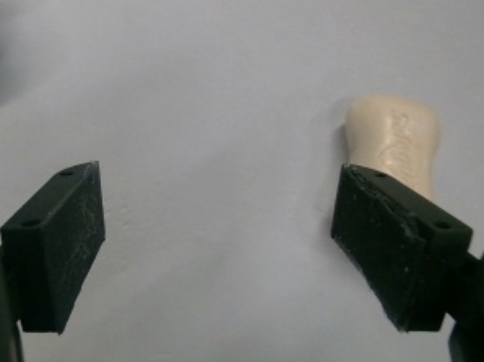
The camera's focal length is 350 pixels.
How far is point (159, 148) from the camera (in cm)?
20.3
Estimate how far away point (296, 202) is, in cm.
19.6
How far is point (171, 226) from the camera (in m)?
0.19
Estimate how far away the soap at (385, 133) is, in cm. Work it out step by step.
True size ≈ 4.8 cm
Endpoints: (347, 116), (434, 155)
Size in the image = √((434 − 347)² + (155 − 116)²) = 95 px
Depth = focal length × true size ÷ size in the image = 350 × 4.8 ÷ 95 = 17.7 cm
